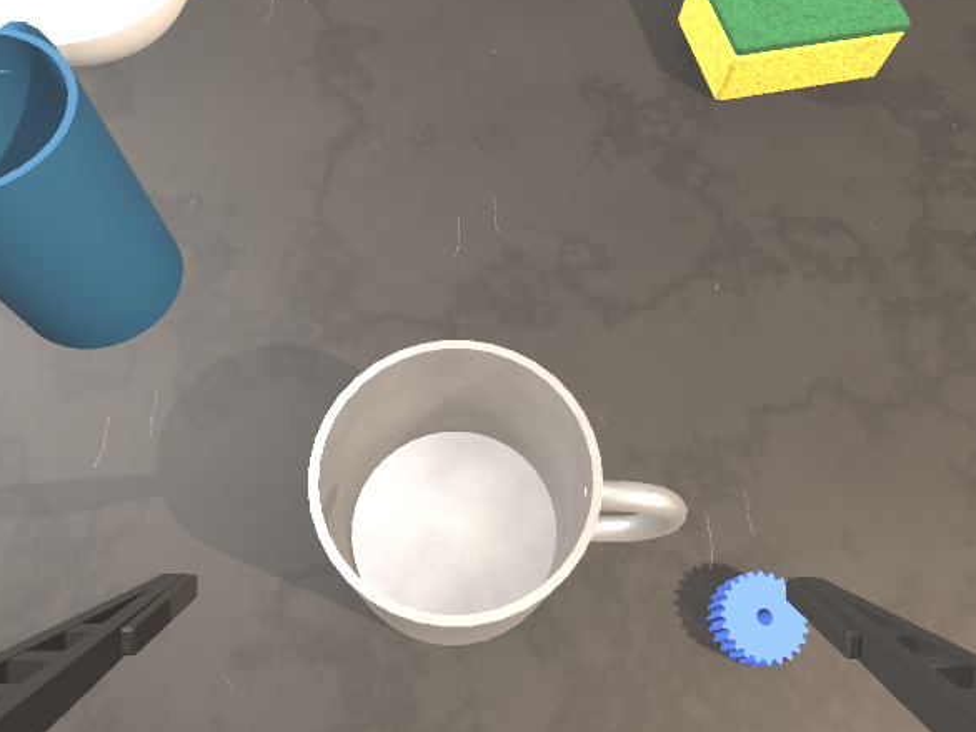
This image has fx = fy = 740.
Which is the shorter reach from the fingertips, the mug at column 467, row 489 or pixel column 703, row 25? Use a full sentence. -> Of the two candidates, the mug at column 467, row 489 and pixel column 703, row 25, the one nearest the TCP is the mug at column 467, row 489.
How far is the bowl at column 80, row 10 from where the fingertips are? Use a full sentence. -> The Euclidean distance from the gripper fingertips to the bowl is 42.4 cm.
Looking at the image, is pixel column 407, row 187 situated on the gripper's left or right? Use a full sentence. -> To grasp pixel column 407, row 187, the jaws have to slide left.
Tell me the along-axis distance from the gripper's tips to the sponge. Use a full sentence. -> The gripper's remaining advance to be level with the sponge is 26.1 cm.
